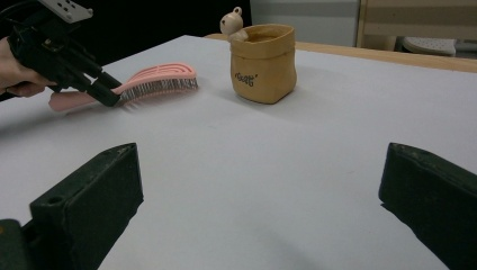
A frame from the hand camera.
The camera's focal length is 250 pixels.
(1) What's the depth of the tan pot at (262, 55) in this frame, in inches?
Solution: 10.4 in.
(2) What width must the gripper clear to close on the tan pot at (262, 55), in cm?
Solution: I'd put it at 7.5 cm.
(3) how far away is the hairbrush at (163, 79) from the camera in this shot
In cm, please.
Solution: I'd say 35.9 cm.
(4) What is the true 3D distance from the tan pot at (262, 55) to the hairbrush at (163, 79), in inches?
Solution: I get 6.5 in.
